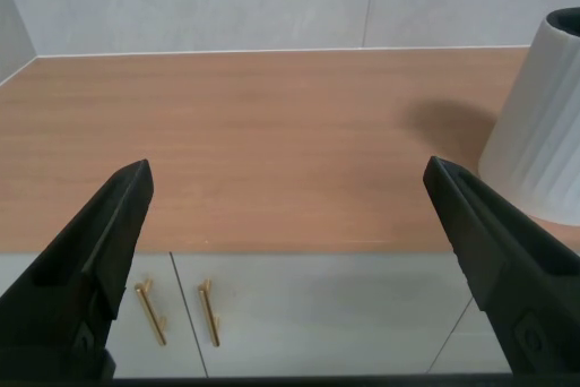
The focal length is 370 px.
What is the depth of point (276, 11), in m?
0.813
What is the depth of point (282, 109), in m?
0.647
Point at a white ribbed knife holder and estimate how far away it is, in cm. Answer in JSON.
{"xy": [568, 115], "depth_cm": 36.1}
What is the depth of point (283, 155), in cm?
53.9
